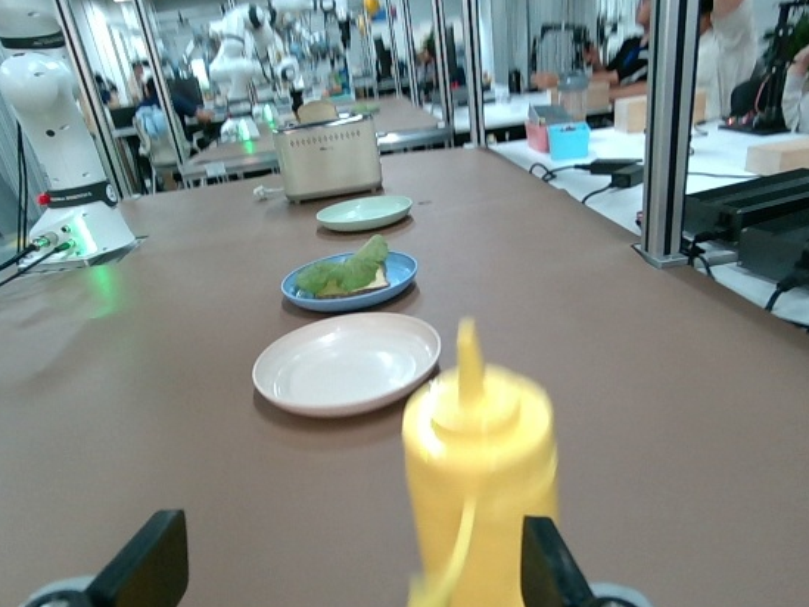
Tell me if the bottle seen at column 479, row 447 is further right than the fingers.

yes

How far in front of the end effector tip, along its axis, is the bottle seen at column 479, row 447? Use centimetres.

4.7 cm

